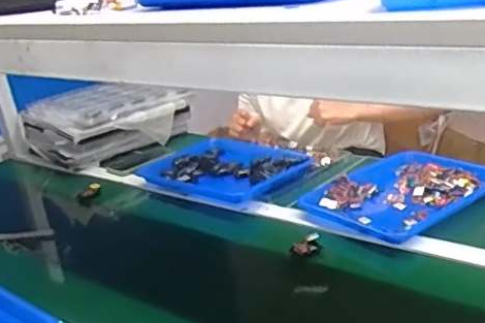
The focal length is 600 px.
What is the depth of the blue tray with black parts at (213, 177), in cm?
130.9
